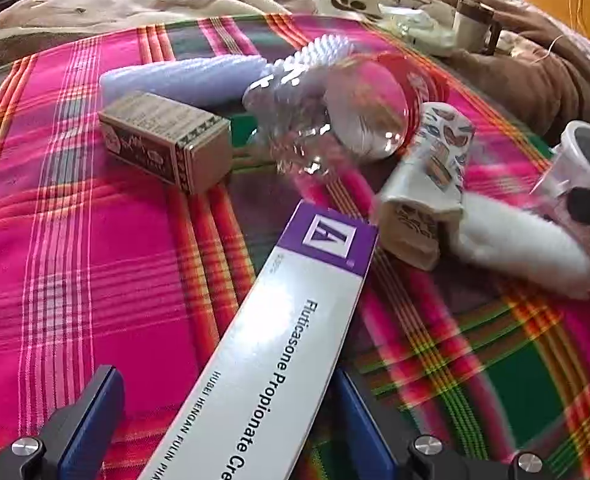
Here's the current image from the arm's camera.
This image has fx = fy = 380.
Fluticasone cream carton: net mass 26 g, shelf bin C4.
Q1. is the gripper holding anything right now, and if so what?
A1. Nothing clearly gripped; jaws are open

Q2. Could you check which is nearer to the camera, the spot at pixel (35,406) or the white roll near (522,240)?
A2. The spot at pixel (35,406).

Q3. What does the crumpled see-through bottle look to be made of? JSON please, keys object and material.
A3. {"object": "crumpled see-through bottle", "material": "clear plastic"}

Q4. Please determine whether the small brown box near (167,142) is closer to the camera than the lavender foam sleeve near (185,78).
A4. Yes.

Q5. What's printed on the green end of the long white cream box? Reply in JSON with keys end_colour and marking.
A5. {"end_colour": "purple, not green", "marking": "a white square with a letter-like logo"}

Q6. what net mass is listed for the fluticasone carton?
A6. 26 g

